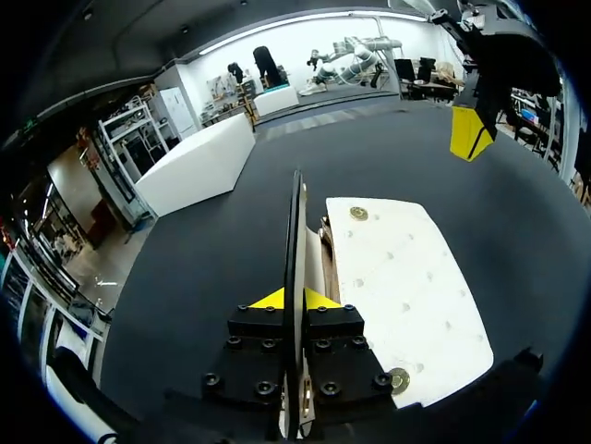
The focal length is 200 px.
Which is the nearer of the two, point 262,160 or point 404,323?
point 404,323

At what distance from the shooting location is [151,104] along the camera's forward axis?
324.8 centimetres

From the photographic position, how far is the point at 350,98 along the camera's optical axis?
1109 millimetres

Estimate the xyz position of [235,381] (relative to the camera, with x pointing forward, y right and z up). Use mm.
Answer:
(46, -20, -53)

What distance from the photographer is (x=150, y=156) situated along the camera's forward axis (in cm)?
287.7

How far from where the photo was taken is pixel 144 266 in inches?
14.69

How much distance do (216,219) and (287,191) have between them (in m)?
0.172

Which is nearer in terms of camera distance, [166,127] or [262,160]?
[262,160]

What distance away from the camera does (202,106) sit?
4.693m

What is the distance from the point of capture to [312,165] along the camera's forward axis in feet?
1.553

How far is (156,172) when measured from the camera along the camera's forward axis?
447 mm

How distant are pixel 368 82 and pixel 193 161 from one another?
4572 millimetres

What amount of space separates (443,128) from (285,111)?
106.5 cm

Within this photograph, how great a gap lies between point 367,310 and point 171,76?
21.639ft

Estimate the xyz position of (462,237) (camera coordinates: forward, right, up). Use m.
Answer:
(0.204, 0.240, -0.024)

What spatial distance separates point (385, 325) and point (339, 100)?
1.367 meters

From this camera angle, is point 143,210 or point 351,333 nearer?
point 351,333

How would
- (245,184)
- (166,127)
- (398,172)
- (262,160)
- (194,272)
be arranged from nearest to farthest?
(194,272) → (398,172) → (245,184) → (262,160) → (166,127)

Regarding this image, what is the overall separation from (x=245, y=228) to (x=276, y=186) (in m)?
0.135

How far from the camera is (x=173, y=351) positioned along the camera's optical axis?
0.198 metres

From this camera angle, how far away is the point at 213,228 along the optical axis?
1.292 ft

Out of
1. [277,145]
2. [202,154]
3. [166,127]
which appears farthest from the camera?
[166,127]

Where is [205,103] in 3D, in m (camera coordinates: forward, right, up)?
(4.675, -2.705, 3.543)
